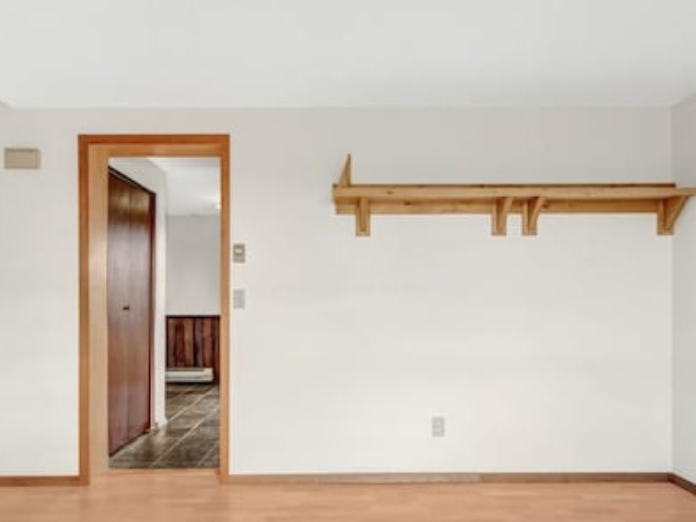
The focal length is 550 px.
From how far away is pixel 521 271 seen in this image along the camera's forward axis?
3.39 m

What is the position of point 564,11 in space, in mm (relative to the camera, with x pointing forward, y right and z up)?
(2305, 863, 989)

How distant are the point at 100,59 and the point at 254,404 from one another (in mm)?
2019

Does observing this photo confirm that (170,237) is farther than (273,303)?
Yes

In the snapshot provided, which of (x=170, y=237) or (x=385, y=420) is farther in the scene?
(x=170, y=237)

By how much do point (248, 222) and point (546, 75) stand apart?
72.1 inches

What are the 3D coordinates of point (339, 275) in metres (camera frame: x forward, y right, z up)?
(3.37, -0.06, -0.09)

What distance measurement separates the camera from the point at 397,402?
3318mm

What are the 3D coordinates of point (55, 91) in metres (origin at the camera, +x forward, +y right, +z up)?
(3.13, -1.63, 0.93)

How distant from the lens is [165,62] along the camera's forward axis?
2776mm

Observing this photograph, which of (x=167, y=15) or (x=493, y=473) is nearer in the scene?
(x=167, y=15)

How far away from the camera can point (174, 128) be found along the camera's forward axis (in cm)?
343

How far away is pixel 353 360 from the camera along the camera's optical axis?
333 centimetres

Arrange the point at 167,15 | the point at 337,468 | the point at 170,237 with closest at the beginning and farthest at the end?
the point at 167,15, the point at 337,468, the point at 170,237

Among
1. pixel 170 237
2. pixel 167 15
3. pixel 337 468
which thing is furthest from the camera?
pixel 170 237

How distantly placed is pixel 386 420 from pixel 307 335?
71 centimetres

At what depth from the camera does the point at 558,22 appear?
2392 mm

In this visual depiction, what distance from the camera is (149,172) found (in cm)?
474

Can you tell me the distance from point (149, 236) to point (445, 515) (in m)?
3.35

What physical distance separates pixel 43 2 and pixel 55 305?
1795 millimetres

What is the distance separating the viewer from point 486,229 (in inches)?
134

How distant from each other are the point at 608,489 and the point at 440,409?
1.07 m

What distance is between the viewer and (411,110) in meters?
3.47
